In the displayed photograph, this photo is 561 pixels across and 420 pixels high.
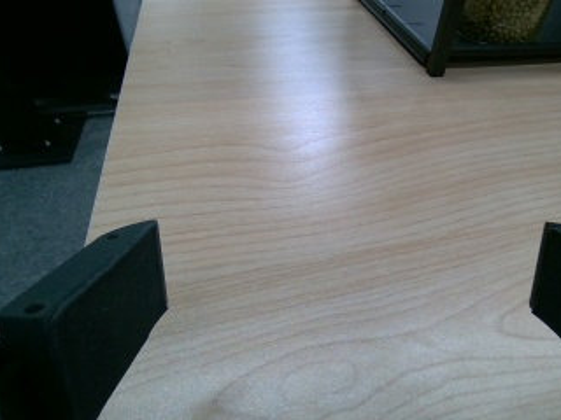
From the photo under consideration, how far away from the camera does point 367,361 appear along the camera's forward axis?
0.406ft

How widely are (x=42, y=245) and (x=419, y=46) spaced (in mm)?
1038

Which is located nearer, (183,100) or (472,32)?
(183,100)

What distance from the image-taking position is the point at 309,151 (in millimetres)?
204

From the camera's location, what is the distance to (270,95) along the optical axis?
24.6cm

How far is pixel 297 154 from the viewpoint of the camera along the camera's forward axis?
0.201 metres

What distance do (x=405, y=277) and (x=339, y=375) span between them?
0.156 feet

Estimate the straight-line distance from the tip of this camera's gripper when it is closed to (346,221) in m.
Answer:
0.056

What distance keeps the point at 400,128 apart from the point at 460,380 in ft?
0.472

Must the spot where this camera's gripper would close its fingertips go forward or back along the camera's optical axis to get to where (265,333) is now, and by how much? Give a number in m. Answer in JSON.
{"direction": "forward", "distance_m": 0.020}

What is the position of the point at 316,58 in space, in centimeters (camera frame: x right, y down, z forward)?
(2.8, -11.4, 28.5)

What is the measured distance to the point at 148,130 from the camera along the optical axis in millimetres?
220

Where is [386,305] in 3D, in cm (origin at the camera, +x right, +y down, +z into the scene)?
(3.9, 3.5, 13.8)

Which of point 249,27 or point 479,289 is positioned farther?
point 249,27

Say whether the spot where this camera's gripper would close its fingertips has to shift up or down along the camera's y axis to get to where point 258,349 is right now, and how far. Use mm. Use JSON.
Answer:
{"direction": "down", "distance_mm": 39}

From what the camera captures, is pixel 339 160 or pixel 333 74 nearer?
pixel 339 160

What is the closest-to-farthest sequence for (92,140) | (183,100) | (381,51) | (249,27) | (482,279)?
1. (482,279)
2. (183,100)
3. (381,51)
4. (249,27)
5. (92,140)

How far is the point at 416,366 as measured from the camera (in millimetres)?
121

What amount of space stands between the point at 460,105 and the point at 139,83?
0.210m

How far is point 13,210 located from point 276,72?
3.634ft

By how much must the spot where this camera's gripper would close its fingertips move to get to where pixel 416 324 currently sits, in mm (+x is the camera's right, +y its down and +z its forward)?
(29, 33, 19)

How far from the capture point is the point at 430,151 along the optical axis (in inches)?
7.94

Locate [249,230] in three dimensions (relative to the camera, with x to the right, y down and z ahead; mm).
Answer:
(-13, 9, 166)

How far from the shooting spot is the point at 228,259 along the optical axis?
155 mm

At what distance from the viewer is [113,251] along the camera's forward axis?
0.255ft

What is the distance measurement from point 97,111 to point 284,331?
148.0 centimetres

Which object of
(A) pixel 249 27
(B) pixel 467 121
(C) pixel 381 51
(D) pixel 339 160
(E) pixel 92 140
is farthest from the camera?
(E) pixel 92 140
